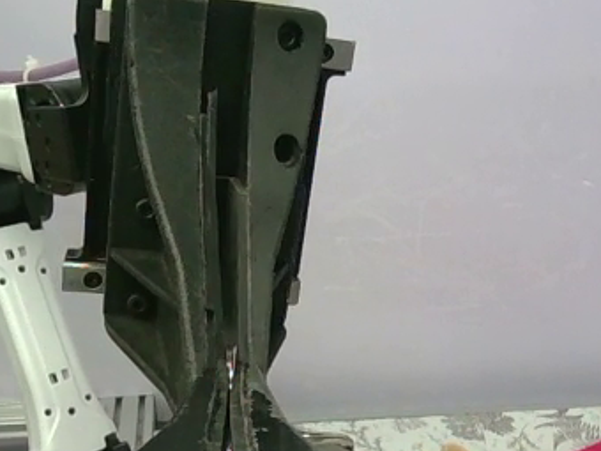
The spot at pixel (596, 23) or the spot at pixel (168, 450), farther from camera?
the spot at pixel (596, 23)
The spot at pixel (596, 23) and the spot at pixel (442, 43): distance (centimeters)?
17.3 cm
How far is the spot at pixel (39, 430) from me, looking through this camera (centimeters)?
50.0 cm
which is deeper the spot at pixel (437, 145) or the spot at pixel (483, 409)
the spot at pixel (483, 409)
